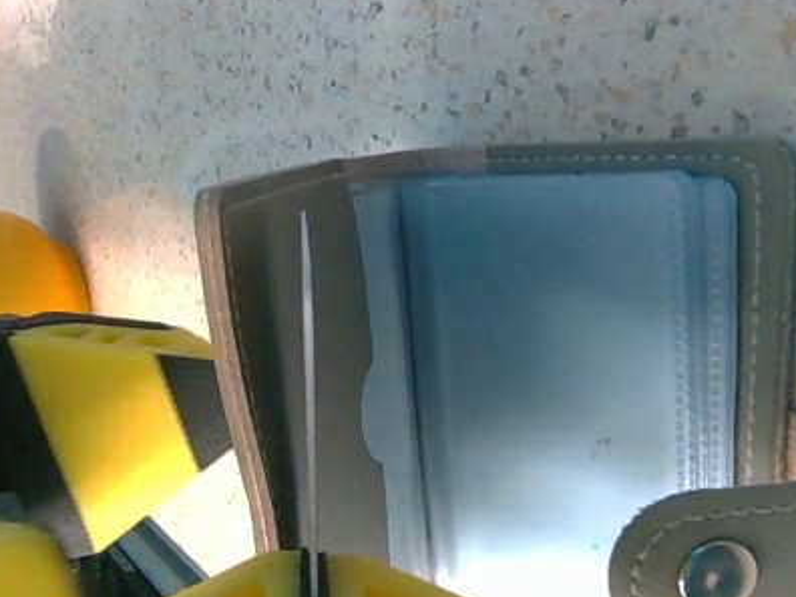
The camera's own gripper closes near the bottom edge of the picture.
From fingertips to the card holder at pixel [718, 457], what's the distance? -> 0.073 m
